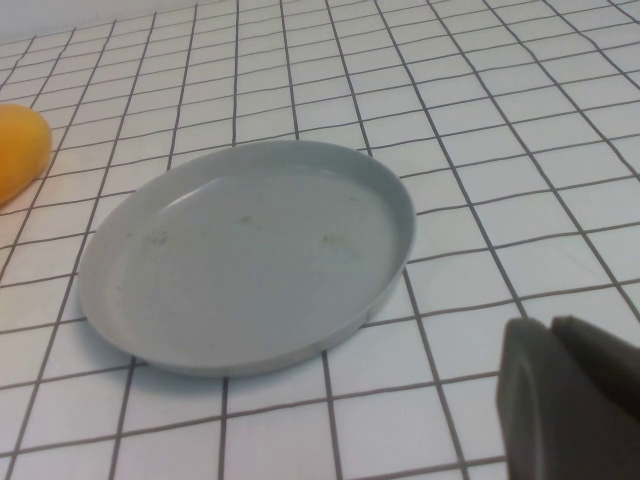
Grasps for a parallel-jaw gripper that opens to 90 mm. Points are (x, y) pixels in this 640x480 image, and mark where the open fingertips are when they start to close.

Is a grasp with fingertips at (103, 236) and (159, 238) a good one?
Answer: Yes

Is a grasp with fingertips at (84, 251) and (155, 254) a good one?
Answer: Yes

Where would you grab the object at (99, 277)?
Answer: [[122, 386], [165, 335]]

